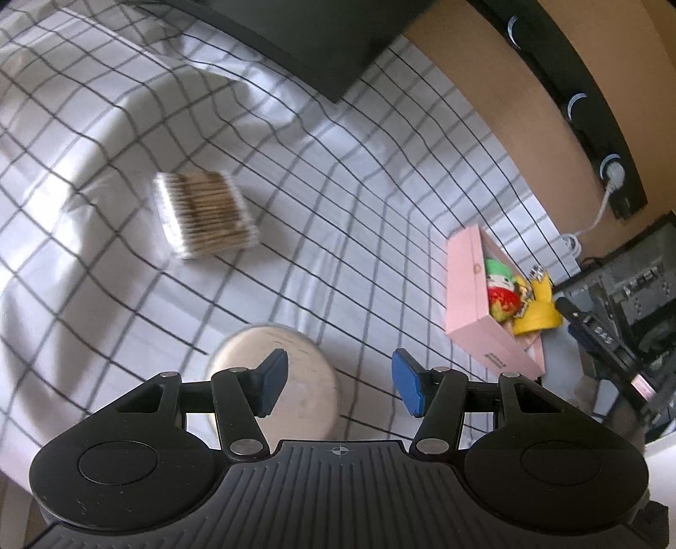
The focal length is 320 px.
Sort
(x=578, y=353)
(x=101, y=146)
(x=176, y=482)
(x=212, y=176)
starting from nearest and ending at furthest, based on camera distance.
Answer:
1. (x=176, y=482)
2. (x=101, y=146)
3. (x=212, y=176)
4. (x=578, y=353)

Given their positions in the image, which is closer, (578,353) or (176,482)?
(176,482)

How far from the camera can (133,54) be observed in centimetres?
19.1

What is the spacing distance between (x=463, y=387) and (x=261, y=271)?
20.3cm

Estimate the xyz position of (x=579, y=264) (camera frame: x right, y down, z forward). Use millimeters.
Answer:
(480, -33, 503)

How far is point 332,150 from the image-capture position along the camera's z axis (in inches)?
14.84

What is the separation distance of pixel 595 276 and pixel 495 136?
316mm

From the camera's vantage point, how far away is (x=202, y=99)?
25.5 centimetres

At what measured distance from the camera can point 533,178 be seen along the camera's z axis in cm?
44.2

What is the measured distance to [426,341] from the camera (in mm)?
357

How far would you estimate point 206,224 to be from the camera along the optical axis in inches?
8.52

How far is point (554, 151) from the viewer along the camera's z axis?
39.7cm

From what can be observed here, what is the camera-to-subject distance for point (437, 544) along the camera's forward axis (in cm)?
3.5

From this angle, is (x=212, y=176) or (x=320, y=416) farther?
(x=212, y=176)

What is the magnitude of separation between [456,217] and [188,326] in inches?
17.06

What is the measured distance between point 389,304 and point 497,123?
1.077 ft

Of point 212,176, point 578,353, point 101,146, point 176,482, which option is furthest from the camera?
point 578,353

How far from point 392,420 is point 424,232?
0.975 ft

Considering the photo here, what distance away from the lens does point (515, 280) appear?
42.1 centimetres

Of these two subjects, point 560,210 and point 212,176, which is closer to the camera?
point 212,176

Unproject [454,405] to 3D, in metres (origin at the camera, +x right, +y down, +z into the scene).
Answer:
(0.030, 0.033, 0.076)

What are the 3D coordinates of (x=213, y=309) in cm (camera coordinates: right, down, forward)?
(-9.2, 2.1, 21.4)

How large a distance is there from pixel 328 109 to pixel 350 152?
0.065m
